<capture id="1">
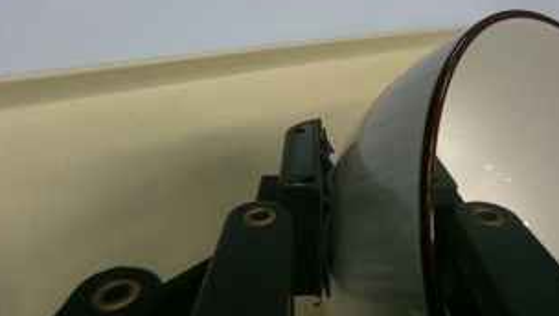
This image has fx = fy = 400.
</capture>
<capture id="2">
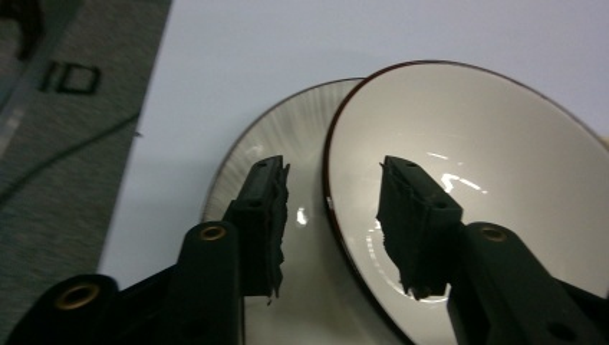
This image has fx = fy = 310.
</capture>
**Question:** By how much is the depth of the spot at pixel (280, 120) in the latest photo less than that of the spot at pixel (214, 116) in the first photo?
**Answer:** 3.5cm.

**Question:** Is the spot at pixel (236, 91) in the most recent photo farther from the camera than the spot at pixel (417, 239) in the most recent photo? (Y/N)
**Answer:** Y.

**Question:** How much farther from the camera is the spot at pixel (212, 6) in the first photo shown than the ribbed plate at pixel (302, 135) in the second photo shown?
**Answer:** 5.9cm.

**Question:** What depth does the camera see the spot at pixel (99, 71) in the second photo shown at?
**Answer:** 98.1cm.

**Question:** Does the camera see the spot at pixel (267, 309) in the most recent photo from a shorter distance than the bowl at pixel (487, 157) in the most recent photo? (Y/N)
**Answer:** Y.

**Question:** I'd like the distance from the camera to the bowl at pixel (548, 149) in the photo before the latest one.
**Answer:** 16.3cm.

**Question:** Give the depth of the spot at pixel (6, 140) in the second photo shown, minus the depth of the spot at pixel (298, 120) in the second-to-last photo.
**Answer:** 63.3cm.

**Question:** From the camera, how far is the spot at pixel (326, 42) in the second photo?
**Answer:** 22.2cm.

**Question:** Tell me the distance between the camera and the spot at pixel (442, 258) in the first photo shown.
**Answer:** 7.3cm.

